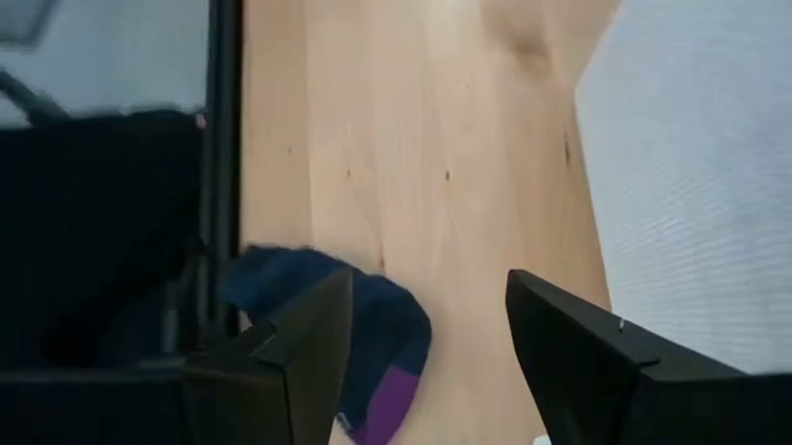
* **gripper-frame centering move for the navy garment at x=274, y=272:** 8.1 cm to the left / 5.3 cm down
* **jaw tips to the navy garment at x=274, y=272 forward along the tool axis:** 11.0 cm
